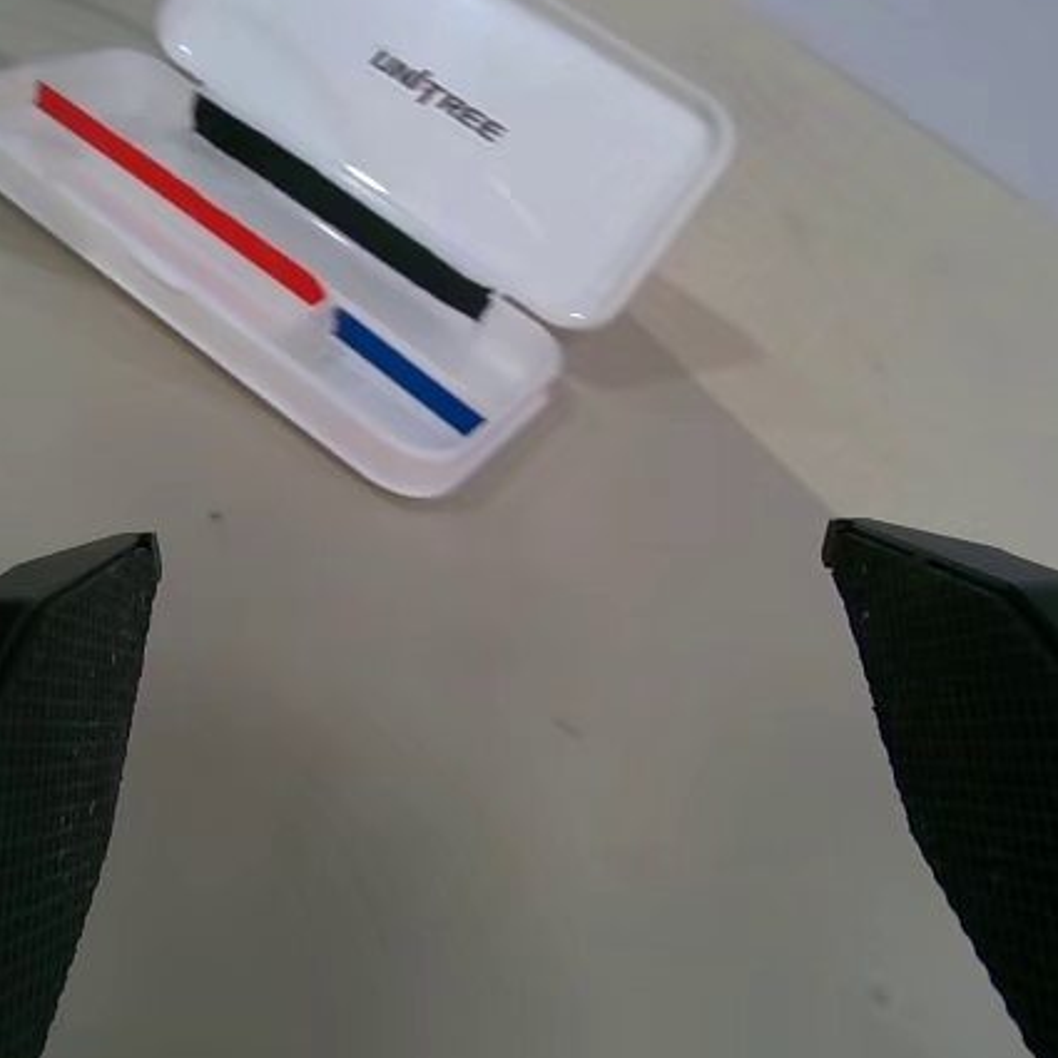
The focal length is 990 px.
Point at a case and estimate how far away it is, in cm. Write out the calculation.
Position in the image: (384, 48)
Opposite edges: (167, 1), (589, 327)
Size in pixels = sqrt((589 - 167)**2 + (327 - 1)**2) = 533 px
True size ~ 18.0 cm
Distance from the camera = focal length * true size / size in pixels = 990 * 18.0 / 533 = 33.4 cm
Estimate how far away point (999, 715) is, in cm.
7.3
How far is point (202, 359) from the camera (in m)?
0.283
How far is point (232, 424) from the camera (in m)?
0.270
